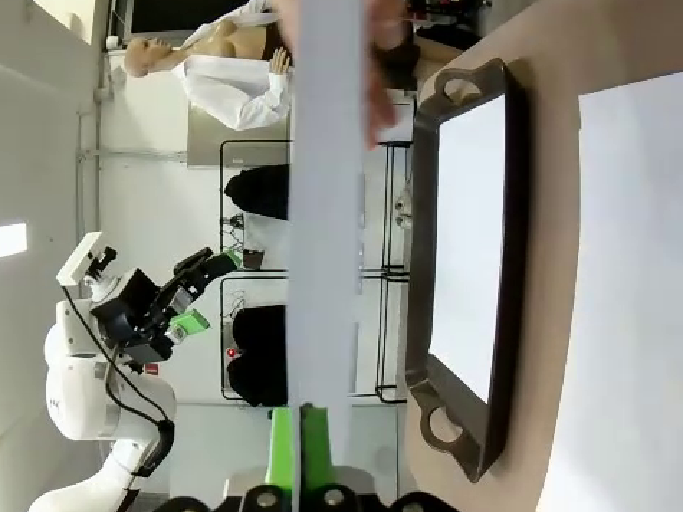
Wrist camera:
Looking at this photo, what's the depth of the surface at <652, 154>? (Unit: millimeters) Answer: 264 mm
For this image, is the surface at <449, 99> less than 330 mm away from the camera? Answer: no
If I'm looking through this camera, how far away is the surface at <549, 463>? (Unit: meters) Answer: 0.367 m
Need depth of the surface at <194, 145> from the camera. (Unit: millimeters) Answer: 4235 mm
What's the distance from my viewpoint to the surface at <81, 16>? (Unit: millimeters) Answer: 3713 mm
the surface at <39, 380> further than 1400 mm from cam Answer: yes
